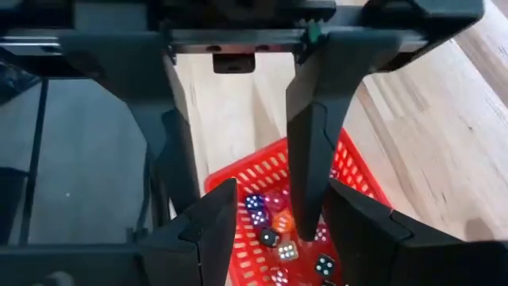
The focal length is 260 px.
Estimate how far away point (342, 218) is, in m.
0.085
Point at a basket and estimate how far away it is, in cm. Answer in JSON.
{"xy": [259, 171], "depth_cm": 21.6}
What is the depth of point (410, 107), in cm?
23.0
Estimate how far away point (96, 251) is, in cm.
3.5
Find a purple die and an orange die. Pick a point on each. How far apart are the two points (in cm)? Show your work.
Purple die: at (255, 199), depth ≈ 23.0 cm
Orange die: at (282, 225), depth ≈ 21.9 cm
Gap in the image plane ≈ 3.1 cm
Depth gap = 23.0 − 21.9 = 1.1 cm
Distance = √(gap in the image plane² + depth gap²) = √(3.1² + 1.1²) = 3.3 cm
